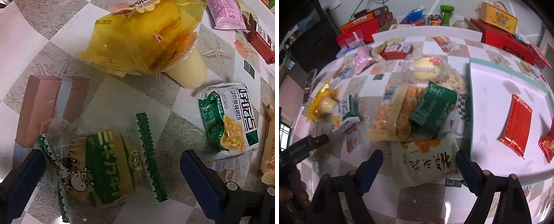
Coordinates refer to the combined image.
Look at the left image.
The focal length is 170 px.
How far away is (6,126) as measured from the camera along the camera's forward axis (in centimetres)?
9.5

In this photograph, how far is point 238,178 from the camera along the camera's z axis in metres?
0.14

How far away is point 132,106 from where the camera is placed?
0.13m

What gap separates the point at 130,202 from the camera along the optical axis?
11.3 centimetres

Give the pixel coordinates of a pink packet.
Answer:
(220, 5)

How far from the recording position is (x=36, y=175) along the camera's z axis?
0.269 ft

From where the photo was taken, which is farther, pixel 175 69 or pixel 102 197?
pixel 175 69

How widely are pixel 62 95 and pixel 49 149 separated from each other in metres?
0.04

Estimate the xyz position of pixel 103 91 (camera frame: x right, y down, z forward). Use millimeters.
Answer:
(-26, -16, 127)

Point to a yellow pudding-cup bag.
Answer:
(139, 36)

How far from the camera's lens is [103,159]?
0.315ft

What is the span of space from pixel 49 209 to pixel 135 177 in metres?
0.07

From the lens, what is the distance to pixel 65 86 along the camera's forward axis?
0.12 meters

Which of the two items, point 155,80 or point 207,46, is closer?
point 155,80

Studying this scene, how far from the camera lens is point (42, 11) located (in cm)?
11.1

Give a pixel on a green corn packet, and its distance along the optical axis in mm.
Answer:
(231,121), 123 mm

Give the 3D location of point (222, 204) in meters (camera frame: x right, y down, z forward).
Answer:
(0.042, 0.043, 0.062)

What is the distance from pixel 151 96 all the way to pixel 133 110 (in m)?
0.02

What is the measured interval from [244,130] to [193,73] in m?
0.07

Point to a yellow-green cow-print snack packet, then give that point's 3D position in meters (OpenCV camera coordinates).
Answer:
(101,170), at (-0.021, 0.035, 0.094)
